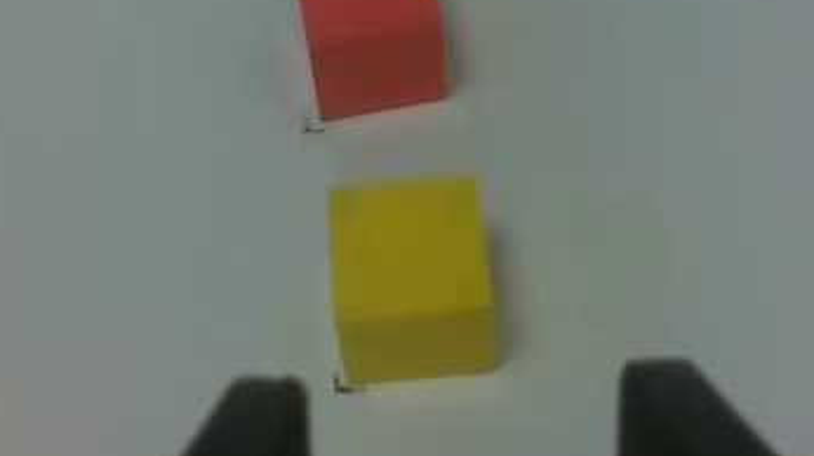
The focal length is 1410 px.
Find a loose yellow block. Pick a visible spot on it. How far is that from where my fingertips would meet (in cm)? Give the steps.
Where the fingertips would meet: pixel (449, 450), depth ≈ 12.0 cm
Loose yellow block: pixel (412, 276), depth ≈ 35.9 cm
Forward = object depth − fingertip depth = 35.9 − 12.0 = 23.9 cm
Right of the fingertips ≈ 0.0 cm
Down from the fingertips ≈ 1.7 cm
Straight-line distance = √(forward² + right² + down²) = √(23.9² + 0.0² + 1.7²) = 24.0 cm
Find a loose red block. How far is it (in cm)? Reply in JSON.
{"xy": [370, 17], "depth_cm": 41.3}
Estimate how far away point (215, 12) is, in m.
0.475
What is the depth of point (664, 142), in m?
0.424
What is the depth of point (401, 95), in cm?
43.6
